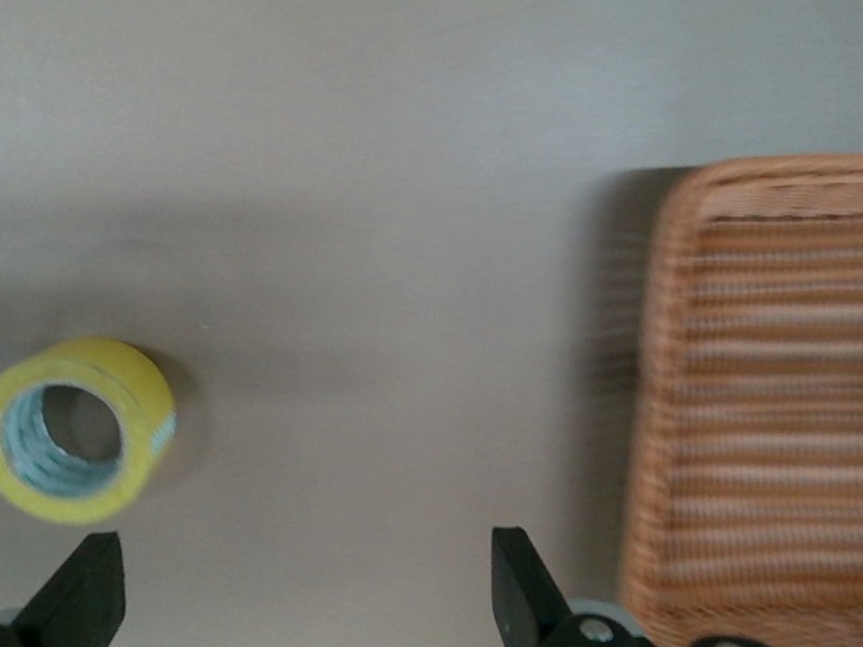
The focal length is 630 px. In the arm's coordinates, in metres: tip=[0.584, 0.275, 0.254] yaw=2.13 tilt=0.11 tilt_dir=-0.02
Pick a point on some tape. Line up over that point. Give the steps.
Tape: pixel (60, 487)
Going straight down, the gripper lands at: (351, 328)
Error right in the picture ~ -0.186 m
Error up in the picture ~ -0.098 m
Picture right, in the arm's axes = (cos(yaw), sin(yaw)) = (cos(2.13), sin(2.13)) = (-0.531, 0.848)
Picture up, in the arm's axes = (-sin(yaw), cos(yaw)) = (-0.848, -0.531)
Move = error right * picture right + error up * picture up = -0.186 * (-0.531, 0.848) + (-0.098) * (-0.848, -0.531) = (0.182, -0.106) m
New position = tip + move = (0.584, 0.275) + (0.182, -0.106) = (0.766, 0.169) m
Length of the move = sqrt(0.182**2 + (-0.106)**2) = 0.211 m
Already lined up (within 0.02 m)? 0.211 >= 0.02, so no
